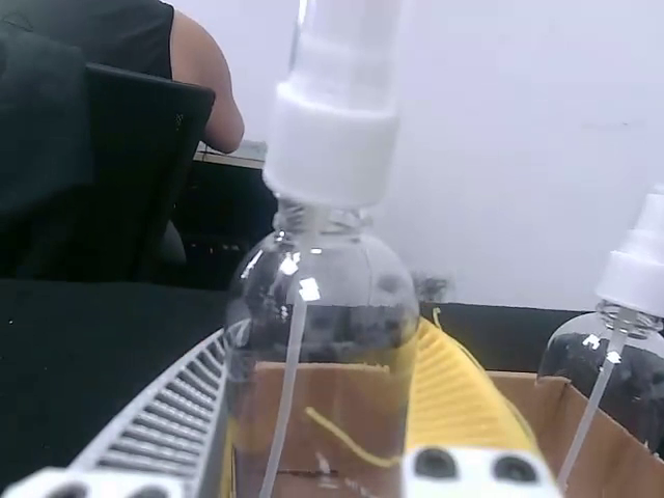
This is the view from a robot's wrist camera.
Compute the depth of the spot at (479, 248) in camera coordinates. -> Approximately 0.983 m.
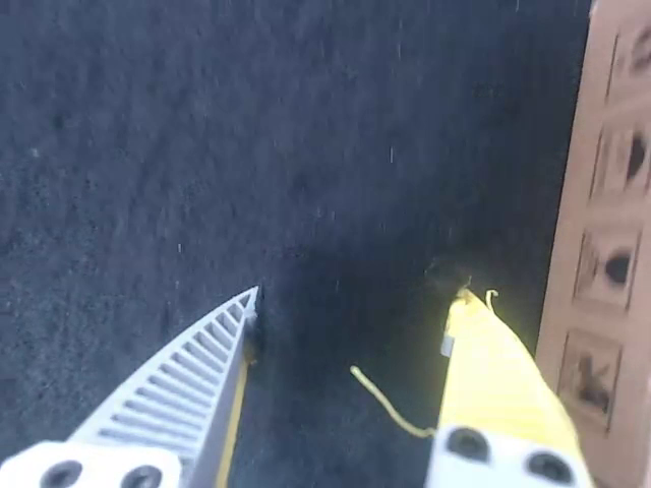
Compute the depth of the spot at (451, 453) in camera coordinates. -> Approximately 0.074 m.
